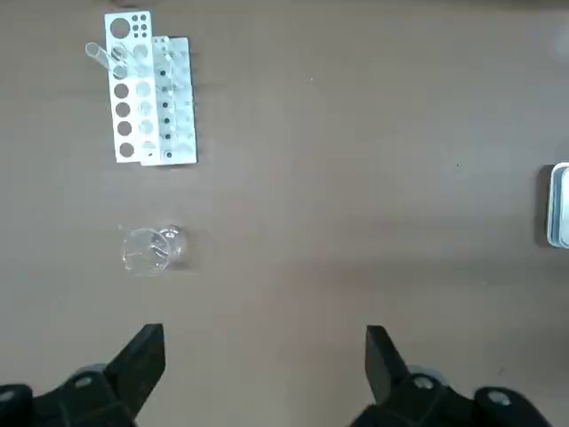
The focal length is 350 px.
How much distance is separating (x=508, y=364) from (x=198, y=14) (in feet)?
2.809

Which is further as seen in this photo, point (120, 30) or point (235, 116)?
point (235, 116)

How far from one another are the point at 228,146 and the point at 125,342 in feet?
1.376

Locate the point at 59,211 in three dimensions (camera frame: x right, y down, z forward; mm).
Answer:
(-423, -14, 638)

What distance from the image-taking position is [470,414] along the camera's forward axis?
9.0 centimetres

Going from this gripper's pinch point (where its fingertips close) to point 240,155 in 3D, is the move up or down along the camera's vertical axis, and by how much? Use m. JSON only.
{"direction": "up", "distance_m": 0.165}

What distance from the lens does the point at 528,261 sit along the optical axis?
62.8 centimetres

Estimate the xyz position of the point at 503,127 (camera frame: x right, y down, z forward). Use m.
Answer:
(0.389, -0.162, 0.611)

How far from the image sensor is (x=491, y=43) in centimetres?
60.0

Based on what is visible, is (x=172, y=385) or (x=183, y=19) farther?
(x=172, y=385)

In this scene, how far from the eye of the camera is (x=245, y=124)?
619 millimetres

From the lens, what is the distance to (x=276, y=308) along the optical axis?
2.112 feet

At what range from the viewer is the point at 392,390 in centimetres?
10.0

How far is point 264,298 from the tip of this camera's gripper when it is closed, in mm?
497

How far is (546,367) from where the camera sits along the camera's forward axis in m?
0.643

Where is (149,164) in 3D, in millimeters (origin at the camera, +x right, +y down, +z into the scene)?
(-247, -99, 623)

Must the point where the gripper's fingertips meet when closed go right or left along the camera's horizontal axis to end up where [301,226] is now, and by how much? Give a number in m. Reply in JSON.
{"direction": "right", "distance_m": 0.037}

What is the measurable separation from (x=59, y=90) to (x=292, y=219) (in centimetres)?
48.5

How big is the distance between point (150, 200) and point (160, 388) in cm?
36.2

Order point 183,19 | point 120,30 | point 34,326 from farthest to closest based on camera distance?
point 34,326 → point 183,19 → point 120,30

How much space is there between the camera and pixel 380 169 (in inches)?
24.43

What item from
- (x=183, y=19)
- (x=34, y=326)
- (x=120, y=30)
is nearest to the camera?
(x=120, y=30)

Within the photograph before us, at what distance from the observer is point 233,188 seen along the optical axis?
0.628m

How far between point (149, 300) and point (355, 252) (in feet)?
1.294

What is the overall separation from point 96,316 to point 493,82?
33.31 inches

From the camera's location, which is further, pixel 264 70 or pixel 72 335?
pixel 72 335

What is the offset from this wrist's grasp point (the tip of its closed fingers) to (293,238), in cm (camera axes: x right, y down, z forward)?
(2.3, -1.3, 47.7)
